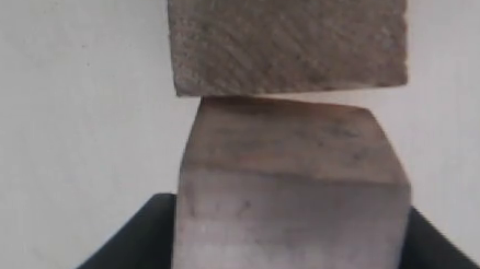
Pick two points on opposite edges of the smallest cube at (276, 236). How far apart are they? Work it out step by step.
Actual size ≈ 3.8 cm
Opposite edges: (174, 229), (401, 246)
Apparent size = √((401 - 174)² + (246 - 229)²) = 228 px
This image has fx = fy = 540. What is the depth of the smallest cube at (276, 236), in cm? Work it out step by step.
Distance from the camera = focal length × actual size / apparent size = 540 × 3.8 / 228 = 9.0 cm
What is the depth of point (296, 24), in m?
0.10
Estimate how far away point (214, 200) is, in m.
0.09
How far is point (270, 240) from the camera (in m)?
0.09
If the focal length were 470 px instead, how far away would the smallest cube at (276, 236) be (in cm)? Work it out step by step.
Distance from the camera = focal length × actual size / apparent size = 470 × 3.8 / 228 = 7.8 cm
